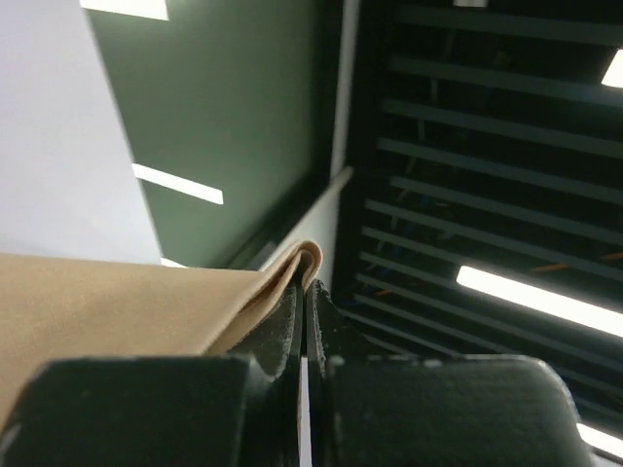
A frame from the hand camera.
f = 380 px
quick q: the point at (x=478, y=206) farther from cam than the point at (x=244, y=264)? yes
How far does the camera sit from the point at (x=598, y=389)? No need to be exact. 159 cm
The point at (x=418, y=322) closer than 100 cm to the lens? no
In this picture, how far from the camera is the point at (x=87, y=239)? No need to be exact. 45 cm
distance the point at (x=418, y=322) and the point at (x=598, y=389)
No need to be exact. 77 cm
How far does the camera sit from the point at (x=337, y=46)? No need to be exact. 115 cm
